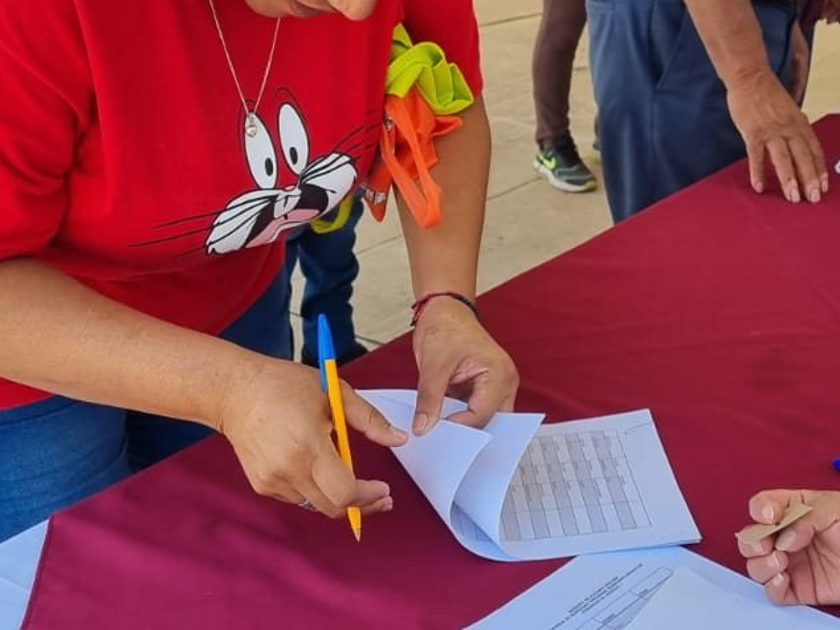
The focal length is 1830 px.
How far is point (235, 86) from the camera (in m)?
1.19
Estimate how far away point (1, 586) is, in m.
1.09
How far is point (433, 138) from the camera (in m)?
1.41
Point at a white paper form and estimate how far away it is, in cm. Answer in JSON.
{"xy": [732, 628], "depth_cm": 106.5}
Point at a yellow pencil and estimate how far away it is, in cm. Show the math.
Pixel: (335, 406)
Opposite edges: (319, 317), (358, 539)
Size in the image = √((358 − 319)² + (539 − 317)²) = 225 px
Physical size ≈ 13.7 cm
Depth = focal length × physical size ÷ size in the image = 1830 × 13.7 ÷ 225 = 111.4 cm
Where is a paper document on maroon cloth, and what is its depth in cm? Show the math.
Pixel: (542, 480)
Opposite edges: (361, 395), (690, 515)
Size in the image = √((690 − 361)² + (515 − 395)²) = 350 px
Physical size ≈ 22.5 cm
Depth = focal length × physical size ÷ size in the image = 1830 × 22.5 ÷ 350 = 117.6 cm
